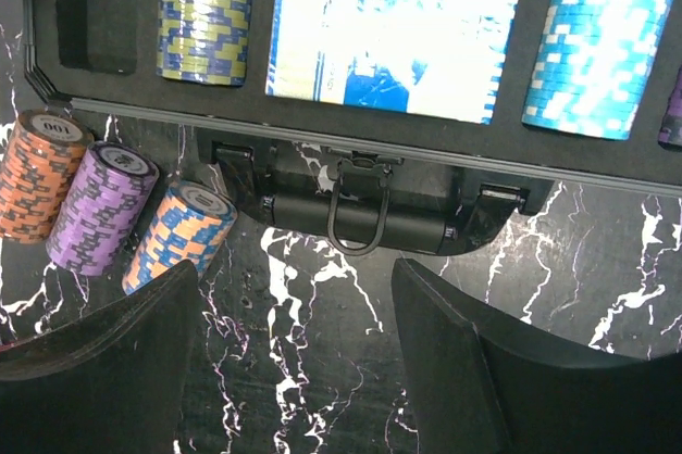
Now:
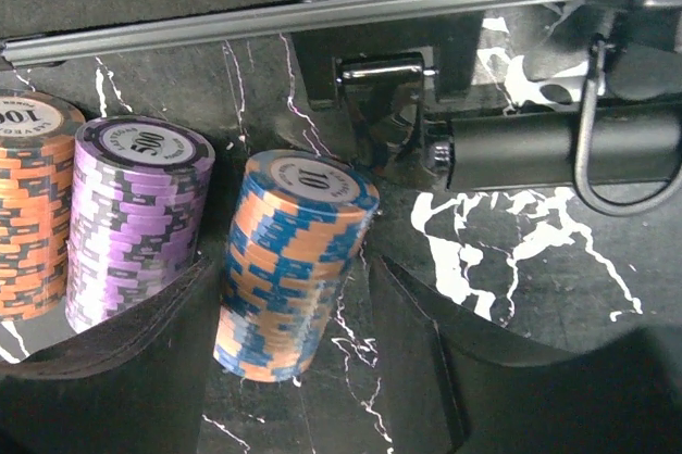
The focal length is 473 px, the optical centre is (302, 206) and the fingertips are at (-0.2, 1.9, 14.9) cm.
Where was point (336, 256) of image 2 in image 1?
[201, 240]
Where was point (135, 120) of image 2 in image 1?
[121, 147]
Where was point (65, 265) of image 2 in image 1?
[56, 216]
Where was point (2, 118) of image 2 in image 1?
[51, 128]
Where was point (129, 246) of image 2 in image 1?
[97, 209]
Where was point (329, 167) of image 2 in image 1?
[217, 199]
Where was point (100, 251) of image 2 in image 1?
[80, 209]
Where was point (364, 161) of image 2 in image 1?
[233, 199]
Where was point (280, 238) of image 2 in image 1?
[173, 222]
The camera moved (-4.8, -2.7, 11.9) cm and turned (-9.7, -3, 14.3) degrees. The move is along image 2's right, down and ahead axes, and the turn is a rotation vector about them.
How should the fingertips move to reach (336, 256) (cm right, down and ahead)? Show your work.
Match in image 1: (201, 240)
Lens distortion: small
With the camera's turn undone = (201, 240) rotated by (9.7, 3, -14.3) degrees = (228, 181)
Shift in x = 228 - 336 = -108 px
Pixels from centre = 228 - 302 = -74 px
Depth = (focal length * move right - pixels from centre * move ahead) / shift = (473 * (-4.8) - (-74) * 11.9) / (-108) = (-2270.4 - (-880.6)) / (-108) = -1389.8 / (-108) = 12.9 cm
Right of the camera = (x - centre x) * depth / focal length = (336 - 302) * 12.9 / 473 = 0.9 cm
Down from the camera = (y - centre y) * depth / focal length = (256 - 206) * 12.9 / 473 = 1.4 cm
From the fingertips = (right, down, depth) - fingertips = (0.9, 1.4, 12.9) - (-0.2, 1.9, 14.9) = (1.1, -0.5, -2.0) cm
Between the fingers? no
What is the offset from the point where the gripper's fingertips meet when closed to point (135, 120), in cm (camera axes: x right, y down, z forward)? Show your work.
Match in image 1: (121, 147)
Lens distortion: small
With the camera's turn undone = (121, 147) rotated by (9.7, 3, -14.3) degrees = (125, 111)
Shift in x = 125 - 135 = -10 px
Pixels from centre = 125 - 302 = -177 px
Depth = (focal length * move right - pixels from centre * move ahead) / shift = (473 * (-4.8) - (-177) * 11.9) / (-10) = (-2270.4 - (-2106.3)) / (-10) = -164.1 / (-10) = 16.4 cm
Right of the camera = (x - centre x) * depth / focal length = (135 - 302) * 16.4 / 473 = -5.8 cm
Down from the camera = (y - centre y) * depth / focal length = (120 - 206) * 16.4 / 473 = -3.0 cm
From the fingertips = (right, down, depth) - fingertips = (-5.8, -3.0, 16.4) - (-0.2, 1.9, 14.9) = (-5.6, -4.9, 1.5) cm
Between the fingers? no
